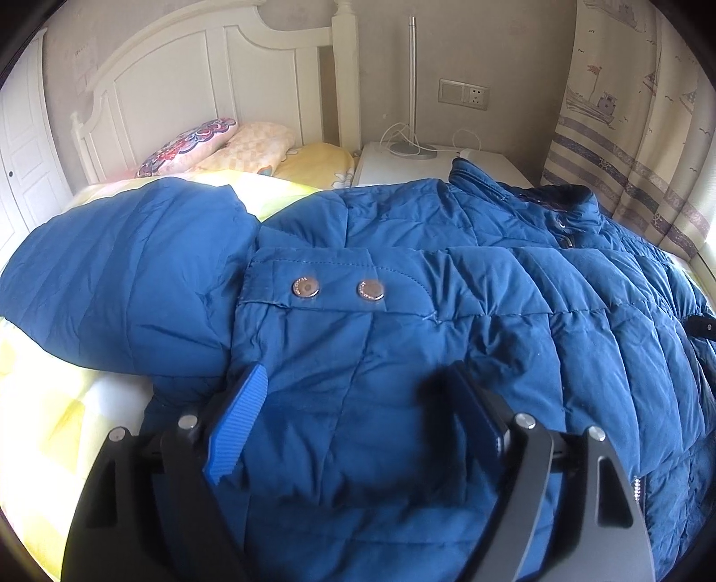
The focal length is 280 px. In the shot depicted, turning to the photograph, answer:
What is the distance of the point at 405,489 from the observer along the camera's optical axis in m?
0.085

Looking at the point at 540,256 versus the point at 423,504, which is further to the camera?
the point at 540,256

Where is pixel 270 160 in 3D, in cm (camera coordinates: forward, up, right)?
(67.9, 37.3, -24.2)

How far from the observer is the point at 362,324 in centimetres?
12.2

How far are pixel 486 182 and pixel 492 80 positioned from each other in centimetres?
78.9

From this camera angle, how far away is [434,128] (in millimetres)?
805

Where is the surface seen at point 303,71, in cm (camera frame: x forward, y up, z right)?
(66.3, 71.4, -17.3)

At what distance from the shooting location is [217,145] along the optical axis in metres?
0.631

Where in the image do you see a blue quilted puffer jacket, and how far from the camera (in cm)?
[448,287], 13.4 cm

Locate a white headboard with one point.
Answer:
[188, 90]

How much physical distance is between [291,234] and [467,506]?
0.657ft

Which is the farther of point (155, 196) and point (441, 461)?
point (155, 196)

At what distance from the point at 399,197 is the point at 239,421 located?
0.209 meters

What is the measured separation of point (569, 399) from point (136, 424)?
0.238 meters

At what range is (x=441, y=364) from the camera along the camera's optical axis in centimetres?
11.3

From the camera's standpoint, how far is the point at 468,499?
7.7 cm

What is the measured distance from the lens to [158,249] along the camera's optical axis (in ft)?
0.408

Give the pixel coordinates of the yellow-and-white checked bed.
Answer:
[49, 403]

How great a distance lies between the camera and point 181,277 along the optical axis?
0.126 metres

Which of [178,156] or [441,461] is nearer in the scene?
[441,461]
